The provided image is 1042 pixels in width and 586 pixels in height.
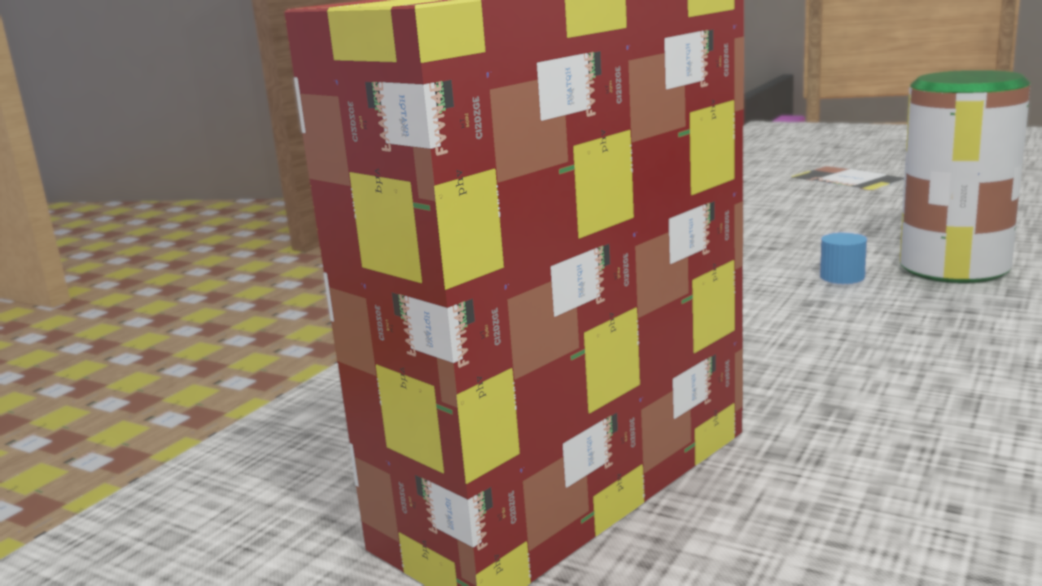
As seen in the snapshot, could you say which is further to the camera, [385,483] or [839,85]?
[839,85]

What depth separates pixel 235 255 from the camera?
10.448 feet

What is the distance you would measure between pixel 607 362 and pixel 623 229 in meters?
0.049

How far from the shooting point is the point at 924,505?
14.63 inches

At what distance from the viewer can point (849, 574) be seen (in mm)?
335

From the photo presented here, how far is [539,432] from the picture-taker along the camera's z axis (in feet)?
1.085

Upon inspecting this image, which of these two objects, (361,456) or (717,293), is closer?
(361,456)

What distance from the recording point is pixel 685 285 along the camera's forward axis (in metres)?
0.379

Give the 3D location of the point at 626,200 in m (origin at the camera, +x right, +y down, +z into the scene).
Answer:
(0.037, -0.033, 0.342)

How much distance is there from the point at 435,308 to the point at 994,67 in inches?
81.32

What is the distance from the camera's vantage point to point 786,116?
8.455 ft

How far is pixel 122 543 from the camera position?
0.388 meters

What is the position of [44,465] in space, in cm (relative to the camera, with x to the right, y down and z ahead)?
(-93.3, 33.7, 188.4)

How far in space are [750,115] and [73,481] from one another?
2.121 m

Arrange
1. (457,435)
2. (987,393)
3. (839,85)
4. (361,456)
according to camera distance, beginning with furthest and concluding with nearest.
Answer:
(839,85)
(987,393)
(361,456)
(457,435)

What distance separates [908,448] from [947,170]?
228 mm

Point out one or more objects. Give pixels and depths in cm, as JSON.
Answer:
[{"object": "card", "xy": [849, 177], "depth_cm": 86.0}, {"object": "can", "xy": [963, 174], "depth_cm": 56.7}]

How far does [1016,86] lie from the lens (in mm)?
552
